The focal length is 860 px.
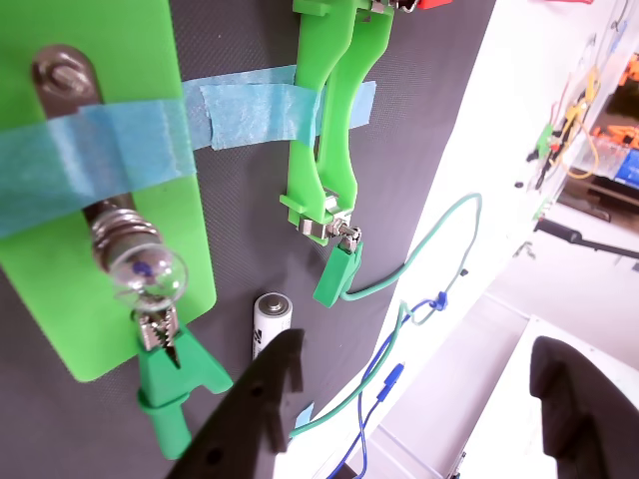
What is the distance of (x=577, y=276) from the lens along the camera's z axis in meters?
2.26

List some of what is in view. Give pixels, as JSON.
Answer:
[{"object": "holder", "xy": [330, 129]}, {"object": "blue wire", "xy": [385, 388]}, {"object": "bulb block", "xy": [100, 200]}, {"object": "battery", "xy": [271, 317]}]
